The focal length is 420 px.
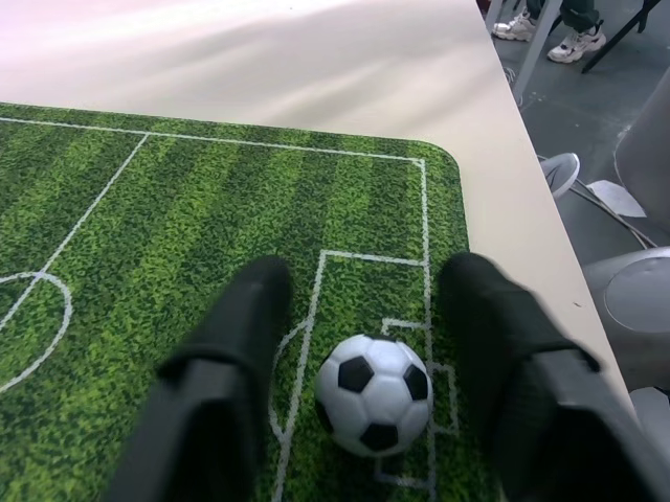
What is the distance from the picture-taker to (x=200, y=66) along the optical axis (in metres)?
0.220

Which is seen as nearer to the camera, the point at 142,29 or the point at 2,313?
the point at 2,313

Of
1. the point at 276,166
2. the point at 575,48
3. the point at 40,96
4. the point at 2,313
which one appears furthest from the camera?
the point at 575,48

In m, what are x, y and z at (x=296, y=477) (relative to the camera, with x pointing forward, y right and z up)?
(0.080, -0.007, -0.044)

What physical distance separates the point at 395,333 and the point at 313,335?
0.020 meters

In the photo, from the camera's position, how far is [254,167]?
0.150m

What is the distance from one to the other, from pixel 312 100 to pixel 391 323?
12.4cm

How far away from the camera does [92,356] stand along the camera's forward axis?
0.103 metres

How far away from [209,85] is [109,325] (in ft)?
0.458

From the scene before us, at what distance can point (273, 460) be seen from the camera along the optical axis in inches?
3.21

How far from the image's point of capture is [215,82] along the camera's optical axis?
0.206m

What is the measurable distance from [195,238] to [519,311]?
92mm

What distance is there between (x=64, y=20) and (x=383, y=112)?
0.821ft

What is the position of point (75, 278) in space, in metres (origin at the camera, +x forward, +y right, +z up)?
(0.115, -0.073, -0.007)

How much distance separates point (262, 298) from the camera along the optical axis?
0.308ft

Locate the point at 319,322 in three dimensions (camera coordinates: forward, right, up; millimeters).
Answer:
(105, -4, -18)

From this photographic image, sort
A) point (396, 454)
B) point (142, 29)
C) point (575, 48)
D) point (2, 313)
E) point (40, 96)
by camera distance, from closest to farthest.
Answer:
point (396, 454) → point (2, 313) → point (40, 96) → point (142, 29) → point (575, 48)

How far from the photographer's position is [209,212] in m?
0.134

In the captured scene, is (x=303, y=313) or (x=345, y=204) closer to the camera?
(x=303, y=313)

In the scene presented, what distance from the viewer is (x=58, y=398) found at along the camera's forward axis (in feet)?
0.310

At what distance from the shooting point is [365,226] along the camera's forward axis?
0.128 meters

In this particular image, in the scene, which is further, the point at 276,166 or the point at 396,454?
the point at 276,166

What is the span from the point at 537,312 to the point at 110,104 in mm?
201
